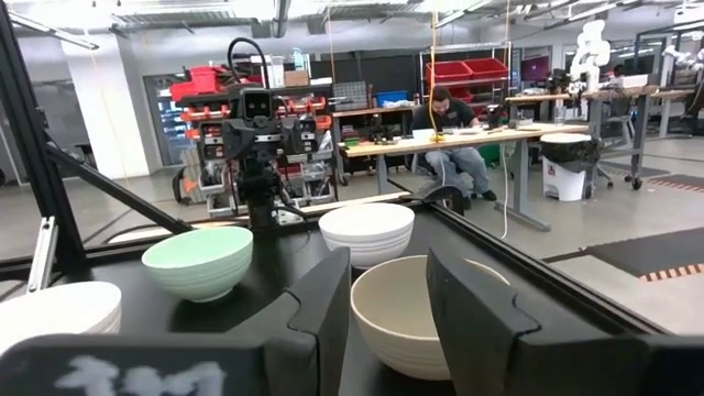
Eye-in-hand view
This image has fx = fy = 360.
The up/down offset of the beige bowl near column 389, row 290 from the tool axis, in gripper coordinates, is 18 centimetres down.
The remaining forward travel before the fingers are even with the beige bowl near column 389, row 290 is 24 centimetres.
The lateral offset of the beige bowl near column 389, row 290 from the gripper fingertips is 3 centimetres to the right.
